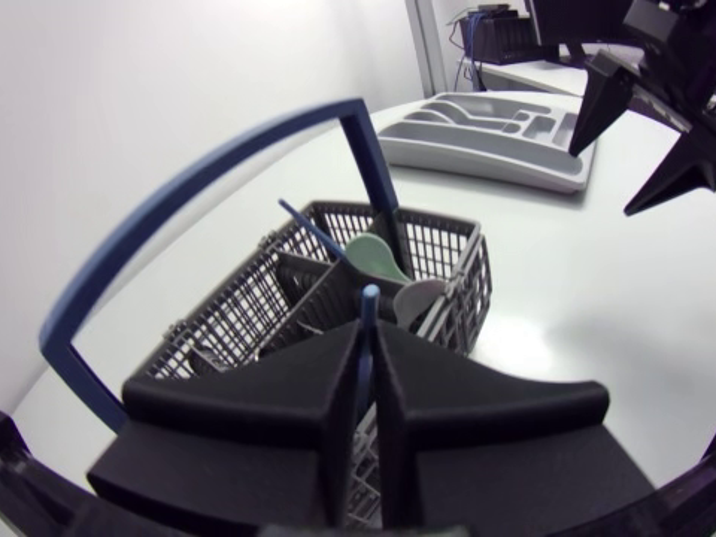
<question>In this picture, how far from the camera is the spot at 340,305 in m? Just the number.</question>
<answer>0.218</answer>
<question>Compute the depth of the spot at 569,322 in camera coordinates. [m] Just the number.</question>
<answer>0.258</answer>
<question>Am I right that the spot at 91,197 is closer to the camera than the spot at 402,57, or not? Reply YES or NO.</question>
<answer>YES.</answer>
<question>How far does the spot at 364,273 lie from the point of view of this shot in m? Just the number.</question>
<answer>0.214</answer>
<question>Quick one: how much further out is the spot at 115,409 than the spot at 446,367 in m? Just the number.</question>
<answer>0.042</answer>
